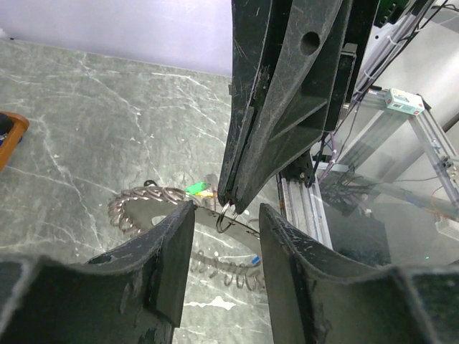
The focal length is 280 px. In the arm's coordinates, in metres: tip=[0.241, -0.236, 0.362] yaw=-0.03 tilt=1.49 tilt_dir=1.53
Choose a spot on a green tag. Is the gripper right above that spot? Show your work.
Green tag: at (199, 186)
Spot straight below the gripper: (231, 209)
Gap right in the picture ≈ 0.003 m
Gap up in the picture ≈ 0.233 m
Picture right, in the arm's axes = (cos(yaw), sin(yaw)) = (cos(-0.03), sin(-0.03)) = (1.000, -0.030)
Picture up, in the arm's axes = (-sin(yaw), cos(yaw)) = (0.030, 1.000)
Move = gap right × picture right + gap up × picture up = 0.003 × (1.000, -0.030) + 0.233 × (0.030, 1.000) = (0.010, 0.233) m
Goal = tip + move = (0.241, -0.236) + (0.010, 0.233) = (0.251, -0.003) m
Length of the move = √(0.010² + 0.233²) = 0.233 m
Lined up (within 0.02 m)? 0.233 ≥ 0.02, so no
